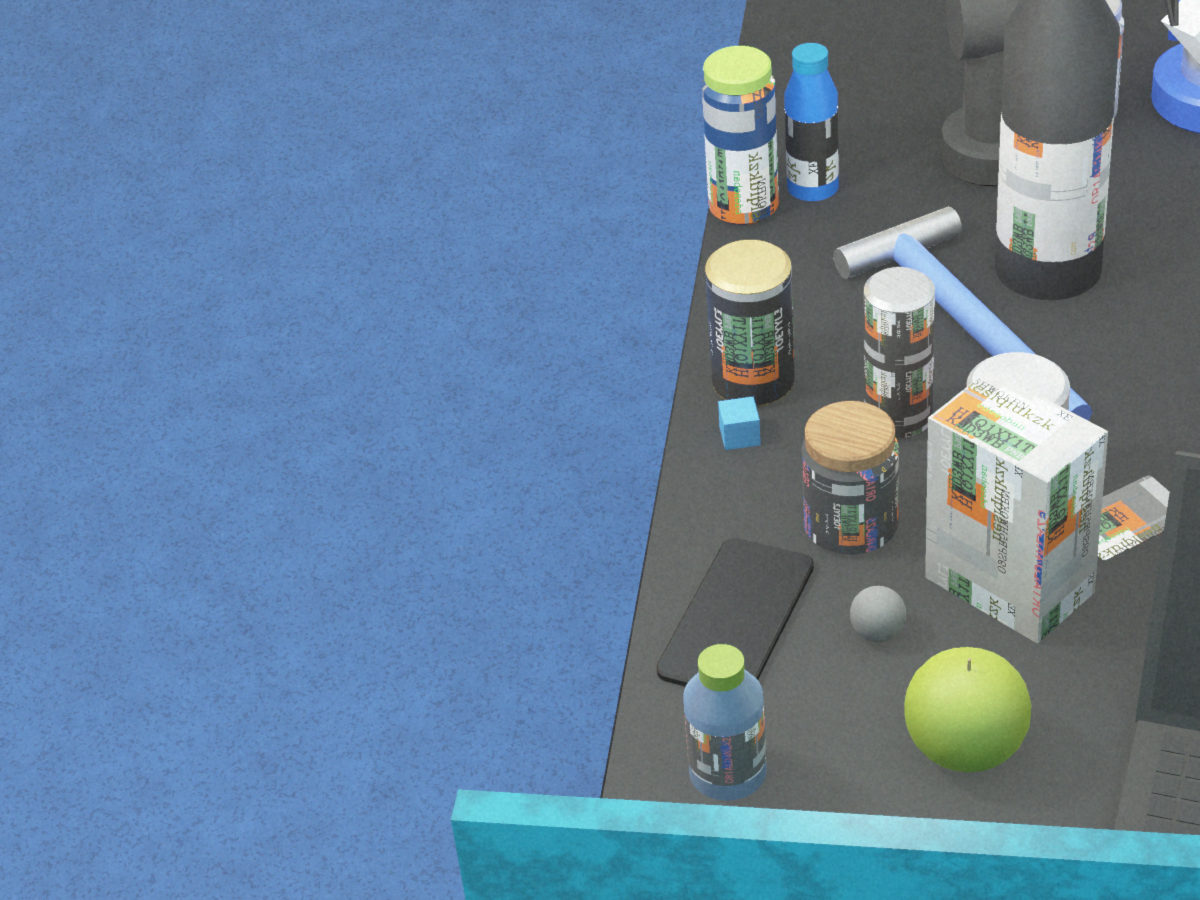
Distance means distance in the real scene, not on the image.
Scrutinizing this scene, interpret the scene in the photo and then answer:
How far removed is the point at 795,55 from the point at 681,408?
33.7cm

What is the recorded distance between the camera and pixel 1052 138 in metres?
1.90

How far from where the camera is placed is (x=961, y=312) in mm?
1966

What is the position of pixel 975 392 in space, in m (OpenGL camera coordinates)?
(0.260, 0.040, -1.685)

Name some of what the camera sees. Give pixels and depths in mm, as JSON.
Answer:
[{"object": "can", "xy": [900, 347], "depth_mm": 1821}, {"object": "jar", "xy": [740, 135], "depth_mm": 2040}]

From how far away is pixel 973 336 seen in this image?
1959mm

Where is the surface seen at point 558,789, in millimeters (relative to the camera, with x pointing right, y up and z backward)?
(-43, -348, -2494)

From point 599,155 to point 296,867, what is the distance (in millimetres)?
1245

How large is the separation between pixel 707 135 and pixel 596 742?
29.52 inches

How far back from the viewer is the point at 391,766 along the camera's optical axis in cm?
253.4

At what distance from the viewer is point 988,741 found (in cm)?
158.8

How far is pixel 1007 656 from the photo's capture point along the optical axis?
1711 mm

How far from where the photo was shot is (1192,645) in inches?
63.81

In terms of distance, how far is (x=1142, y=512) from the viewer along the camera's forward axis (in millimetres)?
1806

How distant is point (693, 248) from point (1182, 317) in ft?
4.08

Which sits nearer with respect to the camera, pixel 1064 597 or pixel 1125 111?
pixel 1064 597

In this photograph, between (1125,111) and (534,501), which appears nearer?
(1125,111)

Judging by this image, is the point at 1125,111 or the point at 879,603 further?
the point at 1125,111
